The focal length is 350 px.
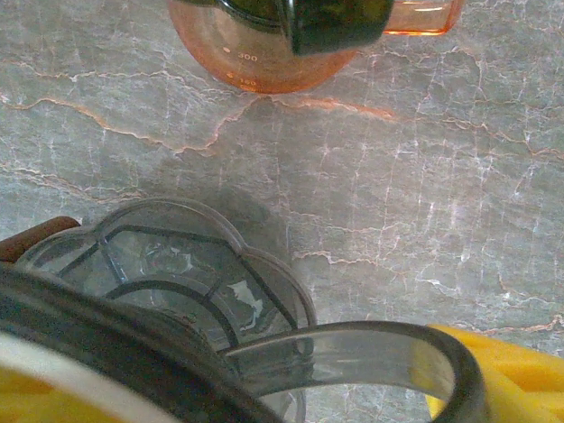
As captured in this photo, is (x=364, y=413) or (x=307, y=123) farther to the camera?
(x=364, y=413)

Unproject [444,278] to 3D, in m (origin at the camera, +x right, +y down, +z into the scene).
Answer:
(0.094, 0.039, 0.203)

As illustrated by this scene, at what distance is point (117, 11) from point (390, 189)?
0.577ft

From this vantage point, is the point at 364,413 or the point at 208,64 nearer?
the point at 208,64

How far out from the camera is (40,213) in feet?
0.655

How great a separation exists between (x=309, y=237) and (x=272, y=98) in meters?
0.080

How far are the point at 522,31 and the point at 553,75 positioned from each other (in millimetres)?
29

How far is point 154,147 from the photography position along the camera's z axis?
0.639ft

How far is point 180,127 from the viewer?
193 millimetres

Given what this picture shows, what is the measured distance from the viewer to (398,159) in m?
0.195

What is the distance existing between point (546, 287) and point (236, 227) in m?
0.184

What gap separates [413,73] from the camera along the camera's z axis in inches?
7.44

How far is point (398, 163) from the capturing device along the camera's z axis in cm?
19.5

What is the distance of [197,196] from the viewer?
19.8cm

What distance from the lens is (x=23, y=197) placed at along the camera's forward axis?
0.198 meters

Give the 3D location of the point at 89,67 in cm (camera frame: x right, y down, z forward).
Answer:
(-10.4, -7.8, 18.9)
